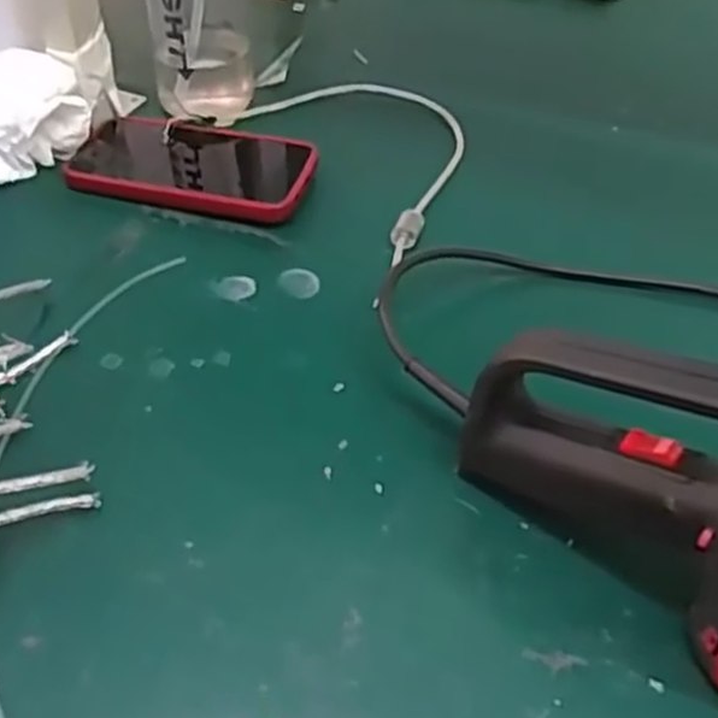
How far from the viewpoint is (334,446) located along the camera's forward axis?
434mm

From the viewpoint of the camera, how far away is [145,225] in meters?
0.548

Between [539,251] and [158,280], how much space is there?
357 mm

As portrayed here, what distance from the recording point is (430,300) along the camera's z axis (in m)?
0.529

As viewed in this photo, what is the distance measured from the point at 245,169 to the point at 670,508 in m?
0.494

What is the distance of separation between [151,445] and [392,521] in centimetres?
12.4

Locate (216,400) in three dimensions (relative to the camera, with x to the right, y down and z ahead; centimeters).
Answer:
(-7.5, 2.2, 45.1)

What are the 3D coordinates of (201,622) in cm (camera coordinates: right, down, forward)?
(-6.6, 11.0, 36.7)

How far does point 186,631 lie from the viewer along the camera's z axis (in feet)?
1.193

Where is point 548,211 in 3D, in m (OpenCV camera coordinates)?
(0.158, -0.124, 0.725)

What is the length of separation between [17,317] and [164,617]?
0.695 feet

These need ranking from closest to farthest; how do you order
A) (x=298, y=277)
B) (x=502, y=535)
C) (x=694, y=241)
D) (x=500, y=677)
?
(x=500, y=677)
(x=502, y=535)
(x=298, y=277)
(x=694, y=241)

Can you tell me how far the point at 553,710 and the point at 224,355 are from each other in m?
0.234

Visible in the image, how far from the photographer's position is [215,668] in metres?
0.355

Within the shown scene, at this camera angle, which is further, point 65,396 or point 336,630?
point 65,396

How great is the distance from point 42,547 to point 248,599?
0.096 m

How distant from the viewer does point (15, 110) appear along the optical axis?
560 millimetres

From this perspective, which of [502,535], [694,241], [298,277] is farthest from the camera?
[694,241]

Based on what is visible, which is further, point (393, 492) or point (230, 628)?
point (393, 492)

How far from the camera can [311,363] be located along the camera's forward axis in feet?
1.545

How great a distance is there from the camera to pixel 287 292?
1.671 feet

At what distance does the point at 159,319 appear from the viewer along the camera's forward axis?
485 millimetres

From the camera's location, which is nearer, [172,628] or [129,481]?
[172,628]
